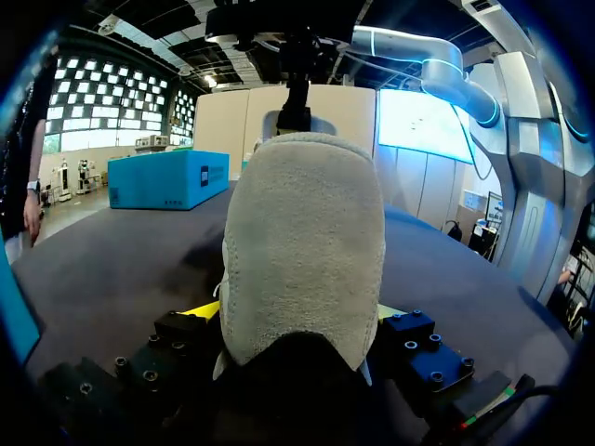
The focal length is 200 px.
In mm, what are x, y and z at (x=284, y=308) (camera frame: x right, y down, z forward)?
(-4, 32, 73)

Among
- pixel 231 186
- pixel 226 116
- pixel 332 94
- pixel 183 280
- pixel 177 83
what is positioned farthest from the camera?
pixel 177 83

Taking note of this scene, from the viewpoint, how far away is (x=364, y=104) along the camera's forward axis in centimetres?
184.1

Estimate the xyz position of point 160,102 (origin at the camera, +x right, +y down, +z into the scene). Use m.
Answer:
(-4.048, -3.748, 3.929)

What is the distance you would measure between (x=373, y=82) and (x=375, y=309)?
17.965 feet

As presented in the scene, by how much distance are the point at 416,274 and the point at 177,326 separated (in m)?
0.26

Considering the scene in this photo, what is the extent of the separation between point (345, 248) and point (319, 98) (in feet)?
7.96

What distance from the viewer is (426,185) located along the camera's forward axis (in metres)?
2.12

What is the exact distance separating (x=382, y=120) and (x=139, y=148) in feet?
13.75

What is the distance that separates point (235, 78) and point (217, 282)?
267.33 inches

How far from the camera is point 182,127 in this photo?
488.2 cm

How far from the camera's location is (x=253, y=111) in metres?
2.16

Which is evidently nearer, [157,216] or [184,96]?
[157,216]

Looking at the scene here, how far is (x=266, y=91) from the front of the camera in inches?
80.53

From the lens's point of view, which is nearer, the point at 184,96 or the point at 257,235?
the point at 257,235

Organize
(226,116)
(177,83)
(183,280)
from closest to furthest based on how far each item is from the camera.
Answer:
(183,280)
(226,116)
(177,83)

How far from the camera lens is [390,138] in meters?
1.71

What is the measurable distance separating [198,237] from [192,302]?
0.504ft

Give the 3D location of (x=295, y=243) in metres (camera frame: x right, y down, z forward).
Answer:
(0.000, 0.006, 0.076)

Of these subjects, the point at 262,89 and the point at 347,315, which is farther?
the point at 262,89

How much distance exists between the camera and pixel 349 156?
79mm

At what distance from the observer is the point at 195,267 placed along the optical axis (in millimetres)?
201

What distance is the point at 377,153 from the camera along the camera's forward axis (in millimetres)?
2017
